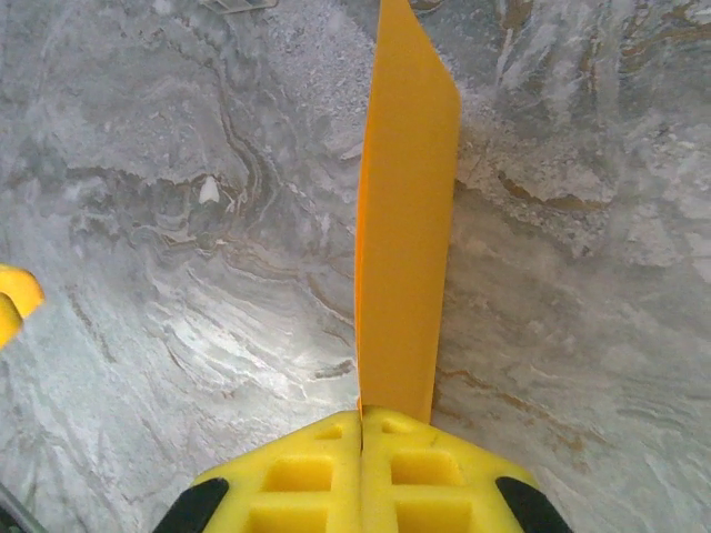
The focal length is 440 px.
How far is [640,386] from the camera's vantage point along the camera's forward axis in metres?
0.132

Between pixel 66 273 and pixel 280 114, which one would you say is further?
pixel 66 273

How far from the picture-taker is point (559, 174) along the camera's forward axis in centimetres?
15.2

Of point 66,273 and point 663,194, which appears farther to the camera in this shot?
point 66,273

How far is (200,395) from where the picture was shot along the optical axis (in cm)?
26.6

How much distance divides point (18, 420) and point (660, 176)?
584mm

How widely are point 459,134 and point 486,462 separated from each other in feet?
0.457

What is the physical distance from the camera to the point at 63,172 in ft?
1.432

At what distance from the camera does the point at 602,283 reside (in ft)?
0.463

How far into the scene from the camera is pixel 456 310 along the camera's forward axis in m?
0.171

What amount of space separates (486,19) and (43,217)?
1.583 ft

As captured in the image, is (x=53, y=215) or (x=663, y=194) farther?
(x=53, y=215)

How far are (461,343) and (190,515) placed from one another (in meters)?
0.129

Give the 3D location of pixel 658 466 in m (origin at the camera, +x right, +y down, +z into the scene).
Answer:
(0.090, 0.060, 0.128)

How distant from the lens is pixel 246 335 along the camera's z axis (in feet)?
0.805

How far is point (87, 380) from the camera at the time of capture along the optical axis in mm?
363

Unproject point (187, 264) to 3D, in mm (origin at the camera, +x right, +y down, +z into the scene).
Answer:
(-113, -1, 287)
